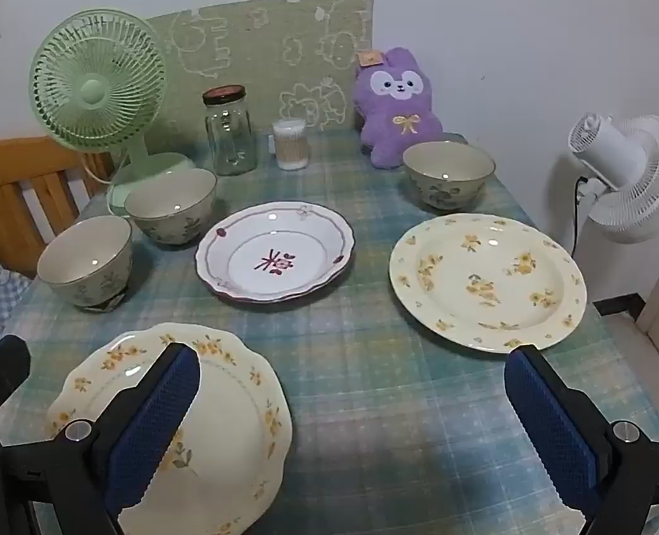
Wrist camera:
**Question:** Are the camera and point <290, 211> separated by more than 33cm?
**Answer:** yes

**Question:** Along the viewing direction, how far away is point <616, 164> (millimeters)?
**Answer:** The depth is 576mm.

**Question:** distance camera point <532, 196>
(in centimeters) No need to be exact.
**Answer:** It's 84cm away.

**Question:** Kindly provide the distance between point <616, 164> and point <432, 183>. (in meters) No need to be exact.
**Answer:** About 0.44m, straight-line.

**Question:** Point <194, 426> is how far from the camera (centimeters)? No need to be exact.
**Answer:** Looks like 29cm.

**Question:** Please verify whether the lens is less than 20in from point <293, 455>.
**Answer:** yes

